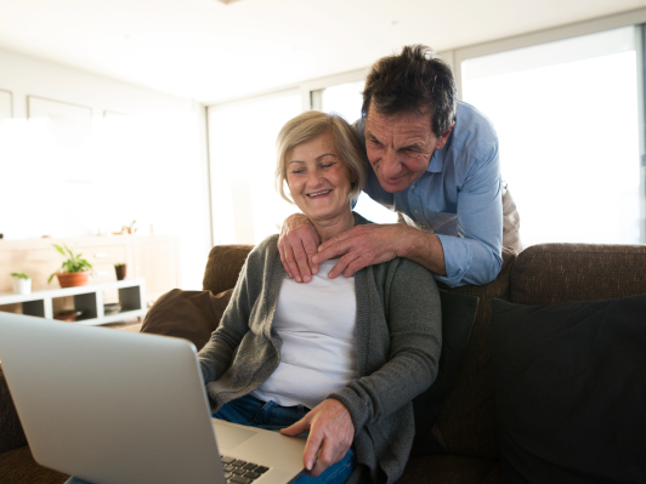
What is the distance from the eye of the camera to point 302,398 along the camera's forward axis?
123 centimetres

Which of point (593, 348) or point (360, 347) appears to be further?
point (360, 347)

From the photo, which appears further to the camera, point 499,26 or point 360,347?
point 499,26

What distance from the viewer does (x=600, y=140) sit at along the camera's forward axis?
4266 mm

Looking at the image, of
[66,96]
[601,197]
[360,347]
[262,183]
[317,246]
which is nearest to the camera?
[360,347]

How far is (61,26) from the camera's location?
4.22m

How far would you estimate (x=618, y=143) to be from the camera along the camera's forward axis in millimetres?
4207

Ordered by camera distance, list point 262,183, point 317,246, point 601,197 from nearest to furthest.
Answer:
point 317,246
point 601,197
point 262,183

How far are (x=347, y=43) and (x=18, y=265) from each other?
12.3ft

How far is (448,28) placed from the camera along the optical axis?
14.5 feet

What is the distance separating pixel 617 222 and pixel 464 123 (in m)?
3.57

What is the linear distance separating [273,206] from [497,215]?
4893mm

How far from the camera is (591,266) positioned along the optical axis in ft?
4.04

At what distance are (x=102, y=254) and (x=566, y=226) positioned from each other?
4.66 m

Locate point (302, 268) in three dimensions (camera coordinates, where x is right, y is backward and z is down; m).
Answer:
(-0.06, -1.36, 0.08)

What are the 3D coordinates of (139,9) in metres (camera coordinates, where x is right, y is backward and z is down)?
(-1.50, -3.91, -1.90)

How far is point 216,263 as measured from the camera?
2041mm

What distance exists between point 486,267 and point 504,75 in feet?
13.1

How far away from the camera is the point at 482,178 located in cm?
144

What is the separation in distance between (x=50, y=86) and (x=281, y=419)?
17.0 ft

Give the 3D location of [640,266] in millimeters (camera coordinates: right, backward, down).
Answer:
(788, -1181, 60)

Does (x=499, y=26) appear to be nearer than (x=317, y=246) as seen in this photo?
No

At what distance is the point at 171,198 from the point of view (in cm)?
640
